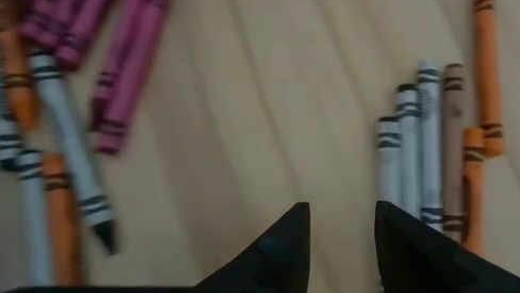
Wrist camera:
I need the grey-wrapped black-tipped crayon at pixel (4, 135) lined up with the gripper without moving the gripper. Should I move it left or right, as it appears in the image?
Right.

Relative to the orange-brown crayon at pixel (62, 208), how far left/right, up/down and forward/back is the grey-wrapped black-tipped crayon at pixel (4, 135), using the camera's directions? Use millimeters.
Left 27 millimeters / up 29 millimeters / forward 4 millimeters.

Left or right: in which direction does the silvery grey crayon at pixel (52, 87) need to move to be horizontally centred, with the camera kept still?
Right.

